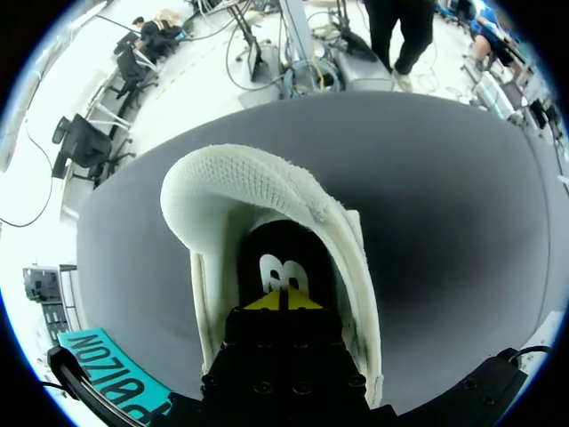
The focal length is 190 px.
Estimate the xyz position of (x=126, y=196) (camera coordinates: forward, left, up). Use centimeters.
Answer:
(23.1, 26.9, 3.9)

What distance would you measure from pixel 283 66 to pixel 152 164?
92.3cm

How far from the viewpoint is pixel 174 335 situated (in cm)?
16.9

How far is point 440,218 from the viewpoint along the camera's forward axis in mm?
119

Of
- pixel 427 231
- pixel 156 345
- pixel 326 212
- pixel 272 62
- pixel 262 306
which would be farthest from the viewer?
pixel 272 62

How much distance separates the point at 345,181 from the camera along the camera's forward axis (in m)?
0.14

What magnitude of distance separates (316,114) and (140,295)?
323 mm

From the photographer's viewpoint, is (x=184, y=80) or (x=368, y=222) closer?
(x=368, y=222)

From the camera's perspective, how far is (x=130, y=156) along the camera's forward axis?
152.4cm

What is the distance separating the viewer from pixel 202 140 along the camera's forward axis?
19.5cm

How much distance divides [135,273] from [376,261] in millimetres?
301

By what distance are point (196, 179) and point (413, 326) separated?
0.594 ft

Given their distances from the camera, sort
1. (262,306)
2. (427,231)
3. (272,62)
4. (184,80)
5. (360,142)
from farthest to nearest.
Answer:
(184,80)
(272,62)
(360,142)
(427,231)
(262,306)

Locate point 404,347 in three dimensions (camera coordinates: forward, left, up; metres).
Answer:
(0.110, -0.102, -0.111)

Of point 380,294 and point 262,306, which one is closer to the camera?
point 262,306

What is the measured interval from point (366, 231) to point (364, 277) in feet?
0.26

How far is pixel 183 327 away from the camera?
0.546 feet

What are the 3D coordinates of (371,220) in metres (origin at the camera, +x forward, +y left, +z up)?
(0.136, -0.066, -0.001)

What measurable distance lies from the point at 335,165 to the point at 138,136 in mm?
2461

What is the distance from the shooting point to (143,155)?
0.23 meters

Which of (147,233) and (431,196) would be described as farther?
(147,233)

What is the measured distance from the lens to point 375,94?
0.489ft

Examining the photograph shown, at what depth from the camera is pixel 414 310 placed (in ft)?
0.37
